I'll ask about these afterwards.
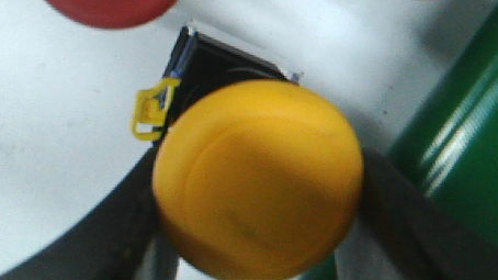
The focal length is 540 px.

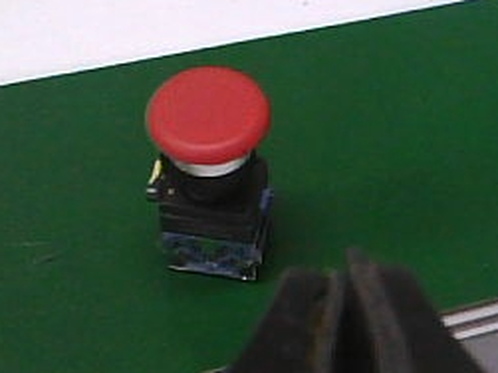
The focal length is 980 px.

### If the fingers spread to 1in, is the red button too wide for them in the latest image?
Yes.

